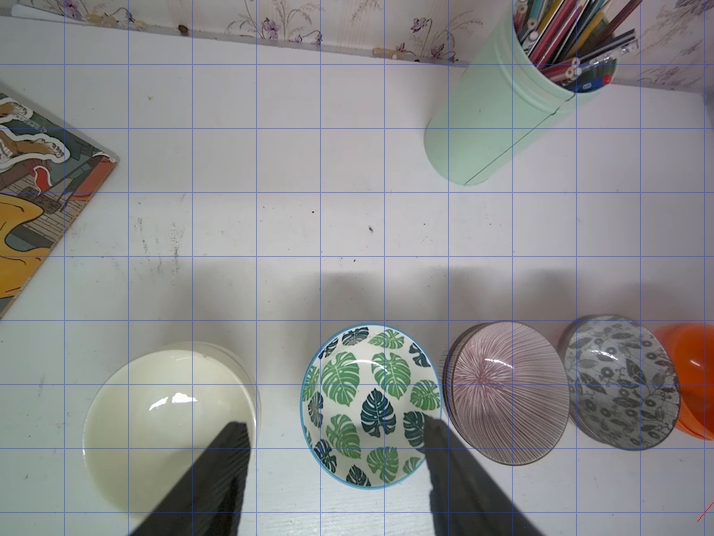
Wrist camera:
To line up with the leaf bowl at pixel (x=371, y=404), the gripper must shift right.
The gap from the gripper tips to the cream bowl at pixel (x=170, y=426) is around 8.6in.
